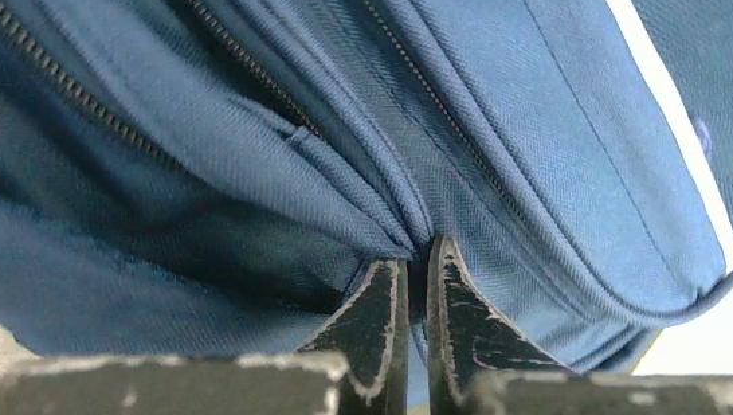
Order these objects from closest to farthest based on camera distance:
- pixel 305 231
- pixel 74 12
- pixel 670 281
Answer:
pixel 74 12
pixel 305 231
pixel 670 281

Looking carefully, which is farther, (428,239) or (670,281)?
(670,281)

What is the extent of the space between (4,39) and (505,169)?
10.7 centimetres

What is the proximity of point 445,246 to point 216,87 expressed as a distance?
6.1 cm

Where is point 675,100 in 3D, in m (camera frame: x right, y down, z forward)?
(0.090, -0.031, 0.158)

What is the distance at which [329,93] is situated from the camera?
0.120 meters

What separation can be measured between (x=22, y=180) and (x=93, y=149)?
0.064ft

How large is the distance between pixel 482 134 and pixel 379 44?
3.0 centimetres

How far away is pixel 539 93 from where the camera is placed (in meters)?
0.131

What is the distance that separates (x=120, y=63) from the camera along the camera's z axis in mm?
118

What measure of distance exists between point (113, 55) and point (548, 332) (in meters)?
0.140

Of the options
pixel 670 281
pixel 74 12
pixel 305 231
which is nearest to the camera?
pixel 74 12

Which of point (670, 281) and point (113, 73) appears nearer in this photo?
point (113, 73)

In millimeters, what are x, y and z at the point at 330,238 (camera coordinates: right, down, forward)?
(-8, 7, 132)

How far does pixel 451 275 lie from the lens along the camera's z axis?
11.4 cm

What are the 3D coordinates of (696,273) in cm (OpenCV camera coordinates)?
(10.2, 2.1, 17.1)

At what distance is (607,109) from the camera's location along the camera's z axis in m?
0.142

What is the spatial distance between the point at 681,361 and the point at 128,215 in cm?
38.8

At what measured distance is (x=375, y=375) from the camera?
0.071 meters

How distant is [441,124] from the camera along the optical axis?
130 mm

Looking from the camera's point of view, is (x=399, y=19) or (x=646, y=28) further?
(x=646, y=28)

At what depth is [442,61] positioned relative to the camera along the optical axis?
11.9 centimetres

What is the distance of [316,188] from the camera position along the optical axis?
0.127 metres
